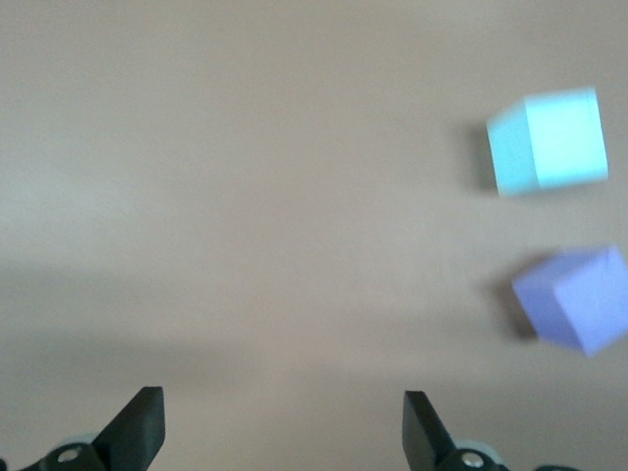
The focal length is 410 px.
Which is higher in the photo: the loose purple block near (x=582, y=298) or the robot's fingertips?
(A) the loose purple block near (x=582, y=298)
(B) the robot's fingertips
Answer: A
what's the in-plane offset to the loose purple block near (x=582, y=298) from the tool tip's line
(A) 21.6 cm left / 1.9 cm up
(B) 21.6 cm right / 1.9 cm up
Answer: B
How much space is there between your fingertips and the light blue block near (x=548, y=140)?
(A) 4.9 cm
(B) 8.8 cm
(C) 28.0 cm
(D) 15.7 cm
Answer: C
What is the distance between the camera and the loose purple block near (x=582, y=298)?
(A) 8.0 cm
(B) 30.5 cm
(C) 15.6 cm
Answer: B
